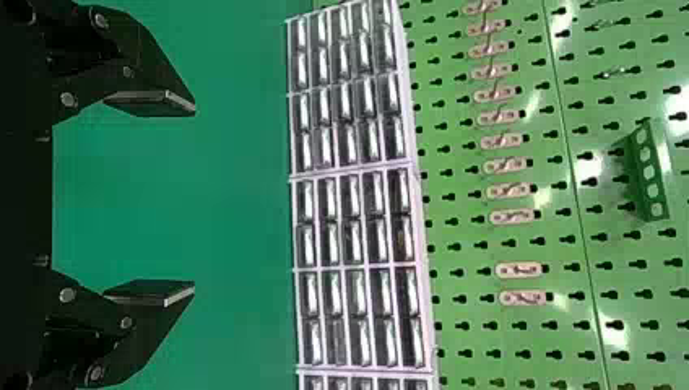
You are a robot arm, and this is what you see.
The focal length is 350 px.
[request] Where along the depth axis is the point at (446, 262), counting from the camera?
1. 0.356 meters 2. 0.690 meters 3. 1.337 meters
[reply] 2
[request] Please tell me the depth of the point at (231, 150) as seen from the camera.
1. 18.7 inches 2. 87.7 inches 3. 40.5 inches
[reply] 1
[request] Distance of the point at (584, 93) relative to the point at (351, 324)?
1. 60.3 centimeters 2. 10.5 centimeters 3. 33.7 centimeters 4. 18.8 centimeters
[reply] 1
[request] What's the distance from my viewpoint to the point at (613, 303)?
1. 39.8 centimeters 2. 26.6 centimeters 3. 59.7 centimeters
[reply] 3
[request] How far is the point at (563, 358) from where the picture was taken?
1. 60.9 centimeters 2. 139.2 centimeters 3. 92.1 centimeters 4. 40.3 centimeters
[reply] 1
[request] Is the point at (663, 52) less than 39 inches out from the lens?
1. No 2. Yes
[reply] 2
